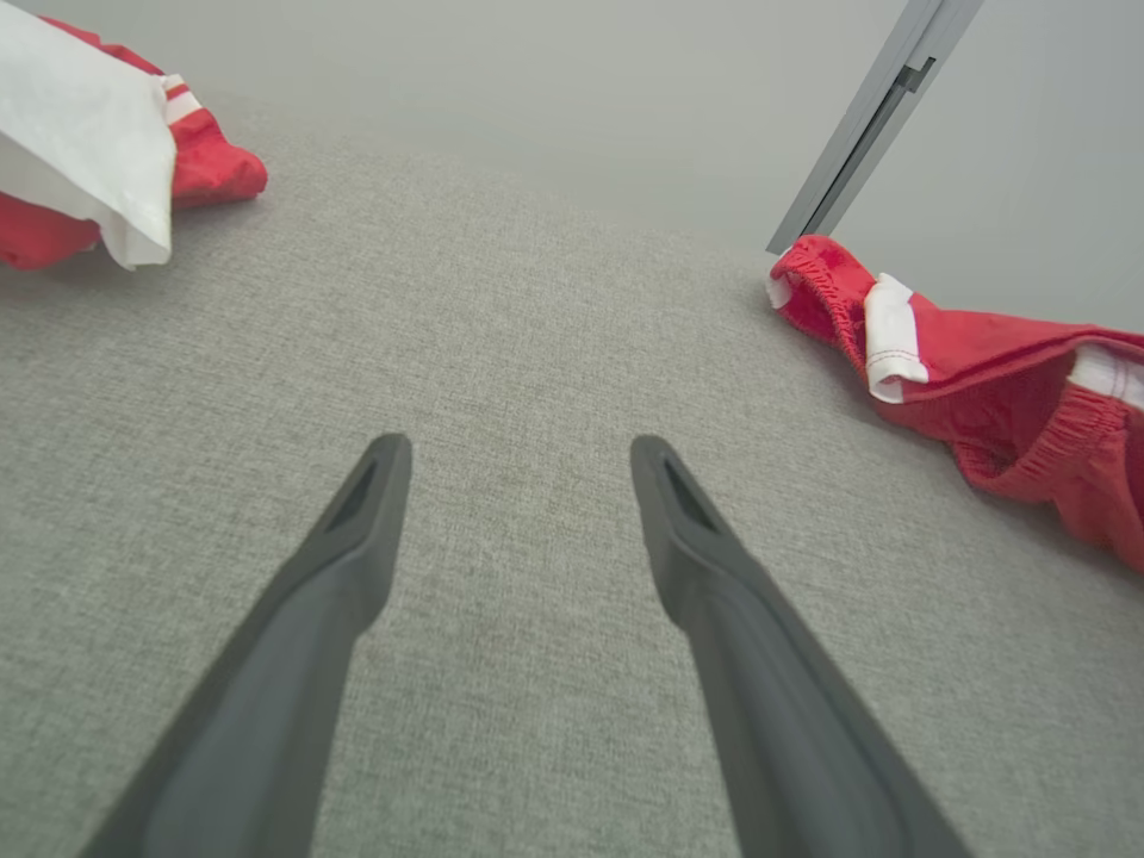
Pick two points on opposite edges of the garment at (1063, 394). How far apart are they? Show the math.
True span ≈ 7.3 cm
Opposite edges: (1010, 498), (1099, 326)
Apparent span = sqrt((1099 - 1010)^2 + (498 - 326)^2) = 194 px
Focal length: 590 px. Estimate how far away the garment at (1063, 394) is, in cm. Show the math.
Distance = focal length * true span / apparent span = 590 * 7.3 / 194 = 22.2 cm
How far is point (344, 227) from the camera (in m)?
0.270
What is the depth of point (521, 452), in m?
0.195
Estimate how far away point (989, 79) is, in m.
0.587
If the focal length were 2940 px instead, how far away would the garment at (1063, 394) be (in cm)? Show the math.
Distance = focal length * true span / apparent span = 2940 * 7.3 / 194 = 110.6 cm
